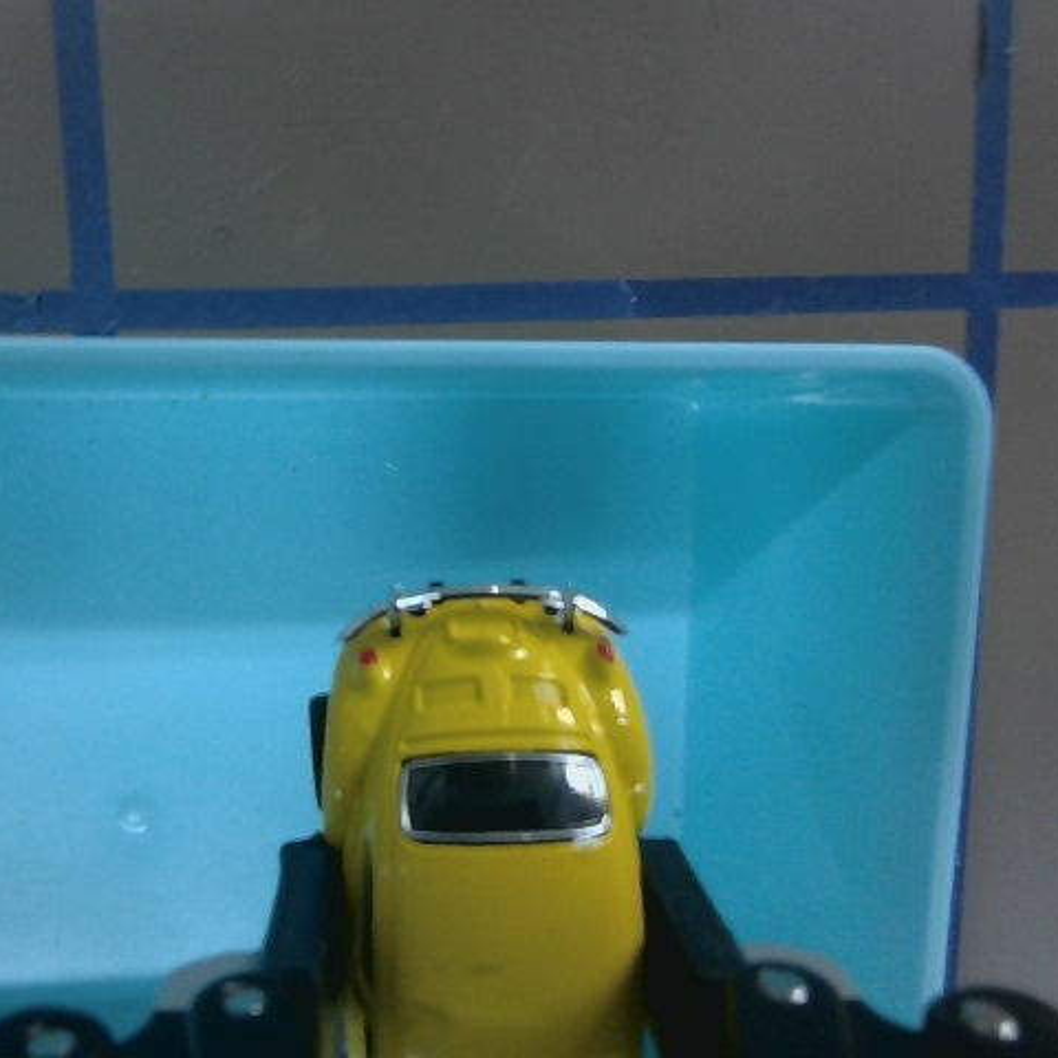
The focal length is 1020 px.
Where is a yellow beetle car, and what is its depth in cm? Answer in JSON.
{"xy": [490, 860], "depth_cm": 13.2}
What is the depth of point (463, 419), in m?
0.262
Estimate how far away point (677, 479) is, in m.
0.271
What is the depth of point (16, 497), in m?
0.249
